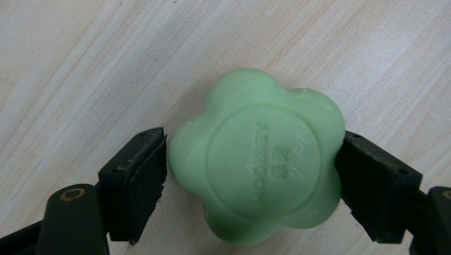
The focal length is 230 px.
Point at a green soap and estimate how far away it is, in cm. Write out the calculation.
Pixel: (252, 151)
Endpoints: (209, 226), (319, 92)
Span in pixels = sqrt((319 - 209)**2 + (226 - 92)**2) = 173 px
Actual span ~ 5.6 cm
Depth = focal length * actual span / span in pixels = 230 * 5.6 / 173 = 7.4 cm
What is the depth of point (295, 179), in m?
0.072
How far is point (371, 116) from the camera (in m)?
0.111
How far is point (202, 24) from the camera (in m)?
0.107
